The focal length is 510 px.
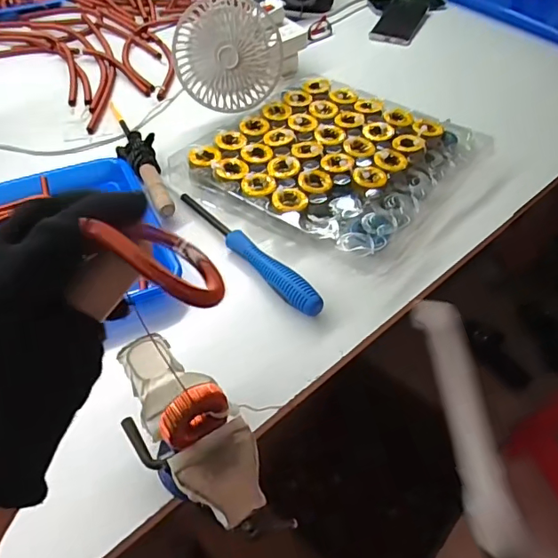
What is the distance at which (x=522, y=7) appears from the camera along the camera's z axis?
1122mm

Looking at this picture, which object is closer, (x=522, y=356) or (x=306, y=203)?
(x=306, y=203)

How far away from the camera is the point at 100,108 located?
0.772 meters

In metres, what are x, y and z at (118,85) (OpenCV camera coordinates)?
(-0.258, -0.311, 0.824)

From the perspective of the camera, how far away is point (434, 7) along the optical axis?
1.008 meters

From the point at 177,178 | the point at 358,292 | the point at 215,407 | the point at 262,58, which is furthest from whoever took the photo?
the point at 262,58

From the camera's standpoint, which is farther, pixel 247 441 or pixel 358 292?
pixel 358 292

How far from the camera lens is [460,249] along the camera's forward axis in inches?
21.92

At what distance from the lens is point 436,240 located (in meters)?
0.569

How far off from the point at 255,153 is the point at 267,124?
0.217 feet

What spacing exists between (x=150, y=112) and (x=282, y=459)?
2.041 ft

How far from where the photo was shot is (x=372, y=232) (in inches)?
21.50

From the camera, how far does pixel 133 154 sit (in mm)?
647

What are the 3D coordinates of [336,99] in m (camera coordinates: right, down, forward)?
(0.080, -0.250, 0.717)

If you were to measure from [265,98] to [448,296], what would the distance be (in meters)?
0.945

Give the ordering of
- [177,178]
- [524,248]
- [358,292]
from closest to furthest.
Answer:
[358,292]
[177,178]
[524,248]

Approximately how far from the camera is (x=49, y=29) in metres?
0.962

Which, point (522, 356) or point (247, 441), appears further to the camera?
point (522, 356)

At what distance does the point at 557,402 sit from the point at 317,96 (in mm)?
768

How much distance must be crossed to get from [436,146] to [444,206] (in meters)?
0.104

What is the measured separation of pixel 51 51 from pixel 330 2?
53.7 centimetres

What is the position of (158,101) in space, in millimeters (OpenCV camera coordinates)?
(-185, -273, 789)

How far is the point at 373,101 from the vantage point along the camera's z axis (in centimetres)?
70.2
